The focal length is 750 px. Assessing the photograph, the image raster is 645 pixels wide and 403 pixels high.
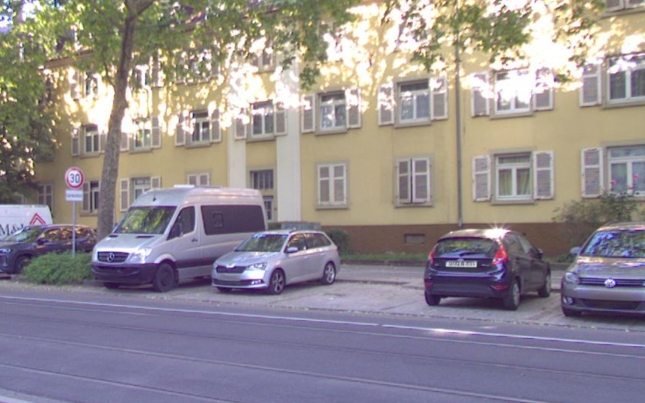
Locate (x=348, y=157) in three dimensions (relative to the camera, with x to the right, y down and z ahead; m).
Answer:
(0.94, -1.69, 30.42)

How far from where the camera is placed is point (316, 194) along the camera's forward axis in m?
31.0

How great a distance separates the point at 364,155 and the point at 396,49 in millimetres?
4044

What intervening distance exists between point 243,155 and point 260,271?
52.3 ft

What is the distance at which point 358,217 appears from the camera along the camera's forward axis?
3015 cm

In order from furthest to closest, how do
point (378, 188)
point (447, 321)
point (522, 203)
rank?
point (378, 188) → point (522, 203) → point (447, 321)

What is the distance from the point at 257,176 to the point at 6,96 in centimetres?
1305

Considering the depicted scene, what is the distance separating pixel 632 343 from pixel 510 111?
1861 centimetres

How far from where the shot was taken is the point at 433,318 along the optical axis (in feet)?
44.9

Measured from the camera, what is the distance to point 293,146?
31385 mm

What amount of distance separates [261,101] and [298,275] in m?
15.3

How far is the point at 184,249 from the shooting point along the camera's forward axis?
60.4 feet

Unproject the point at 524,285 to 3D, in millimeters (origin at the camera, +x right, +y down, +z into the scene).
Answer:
(3711, 1537, 15143)

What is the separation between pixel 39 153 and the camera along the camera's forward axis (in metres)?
35.1

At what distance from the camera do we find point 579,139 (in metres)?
26.7

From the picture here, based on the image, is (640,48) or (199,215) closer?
(199,215)

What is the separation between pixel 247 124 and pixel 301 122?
2.65m

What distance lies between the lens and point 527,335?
35.2 ft

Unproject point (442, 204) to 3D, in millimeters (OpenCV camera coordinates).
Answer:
(4217, 113, 28647)

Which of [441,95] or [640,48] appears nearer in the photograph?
[640,48]

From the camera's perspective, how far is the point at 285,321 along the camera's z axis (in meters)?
11.6

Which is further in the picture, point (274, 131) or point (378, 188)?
point (274, 131)

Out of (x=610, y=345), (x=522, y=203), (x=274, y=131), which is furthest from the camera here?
(x=274, y=131)
